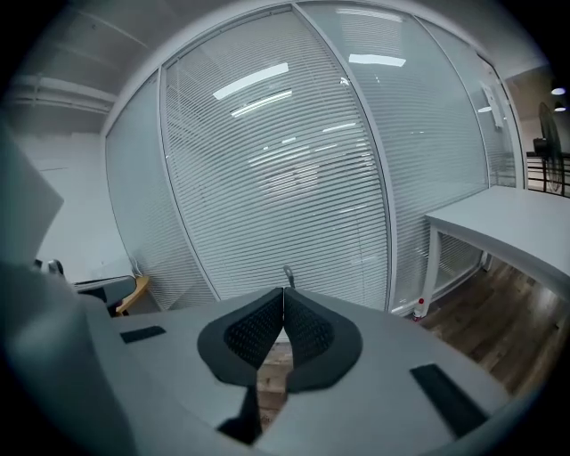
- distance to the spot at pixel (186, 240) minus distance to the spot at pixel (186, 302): -0.160 metres
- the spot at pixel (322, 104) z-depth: 0.405 metres
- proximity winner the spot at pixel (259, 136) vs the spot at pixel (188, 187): the spot at pixel (259, 136)
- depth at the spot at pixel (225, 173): 0.520 metres
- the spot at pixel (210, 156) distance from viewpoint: 0.509 metres
